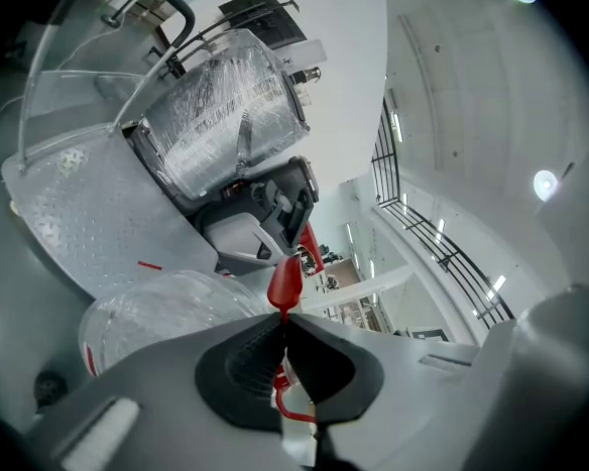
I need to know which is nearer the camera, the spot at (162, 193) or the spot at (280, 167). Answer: spot at (162, 193)
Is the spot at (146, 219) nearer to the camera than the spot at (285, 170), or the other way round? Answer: spot at (146, 219)
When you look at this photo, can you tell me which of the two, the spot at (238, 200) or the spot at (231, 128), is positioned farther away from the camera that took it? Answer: spot at (238, 200)
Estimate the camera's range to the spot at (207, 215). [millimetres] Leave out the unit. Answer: 977
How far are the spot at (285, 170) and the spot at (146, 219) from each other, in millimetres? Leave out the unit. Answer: 1261
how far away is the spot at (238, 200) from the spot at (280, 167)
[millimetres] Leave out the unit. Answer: 796
